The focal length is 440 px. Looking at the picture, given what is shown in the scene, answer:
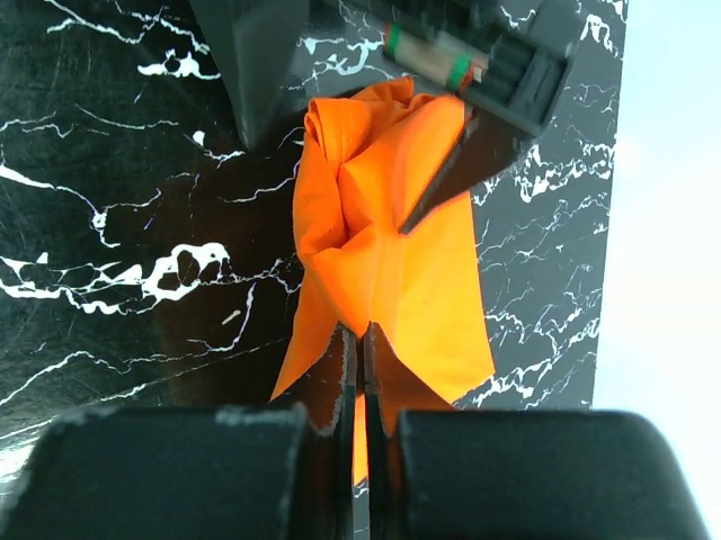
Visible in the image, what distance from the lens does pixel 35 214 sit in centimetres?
17.0

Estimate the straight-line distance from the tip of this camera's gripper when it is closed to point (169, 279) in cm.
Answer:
11.0

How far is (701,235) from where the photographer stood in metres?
0.487

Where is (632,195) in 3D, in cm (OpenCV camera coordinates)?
(32.5, -9.7, 53.1)

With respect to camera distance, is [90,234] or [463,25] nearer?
[463,25]

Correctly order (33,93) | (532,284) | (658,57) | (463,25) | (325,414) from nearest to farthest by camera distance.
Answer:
(325,414) → (463,25) → (33,93) → (532,284) → (658,57)

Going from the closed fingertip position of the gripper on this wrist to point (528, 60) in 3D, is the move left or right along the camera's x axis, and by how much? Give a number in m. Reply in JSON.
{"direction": "right", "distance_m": 0.060}

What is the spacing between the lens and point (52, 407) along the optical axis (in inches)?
7.28

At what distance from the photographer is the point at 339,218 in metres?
0.185

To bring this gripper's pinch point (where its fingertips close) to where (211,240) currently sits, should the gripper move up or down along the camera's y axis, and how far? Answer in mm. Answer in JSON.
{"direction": "up", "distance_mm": 37}

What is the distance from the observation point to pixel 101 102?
0.587ft

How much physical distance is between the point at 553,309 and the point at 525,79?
0.385 metres

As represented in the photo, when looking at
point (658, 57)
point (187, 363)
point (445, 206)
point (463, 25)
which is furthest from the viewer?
point (658, 57)

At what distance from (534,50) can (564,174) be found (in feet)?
1.077

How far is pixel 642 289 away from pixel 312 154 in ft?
1.691

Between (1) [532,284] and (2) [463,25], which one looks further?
(1) [532,284]

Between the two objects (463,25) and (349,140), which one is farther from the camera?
(349,140)

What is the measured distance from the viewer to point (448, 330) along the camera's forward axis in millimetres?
314

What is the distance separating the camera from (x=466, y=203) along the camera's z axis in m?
0.305

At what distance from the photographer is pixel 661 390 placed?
553 millimetres

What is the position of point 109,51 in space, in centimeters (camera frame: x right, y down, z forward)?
(-10.4, -9.1, 17.7)

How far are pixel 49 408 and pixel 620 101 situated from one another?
60.6cm

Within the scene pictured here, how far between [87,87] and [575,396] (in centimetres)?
60.1

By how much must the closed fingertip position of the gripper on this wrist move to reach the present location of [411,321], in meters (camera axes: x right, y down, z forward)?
(0.032, 0.011, 0.137)

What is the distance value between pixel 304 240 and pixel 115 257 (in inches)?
3.51

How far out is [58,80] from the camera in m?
0.168

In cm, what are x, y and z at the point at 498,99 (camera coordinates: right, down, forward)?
(4.3, -5.7, 14.2)
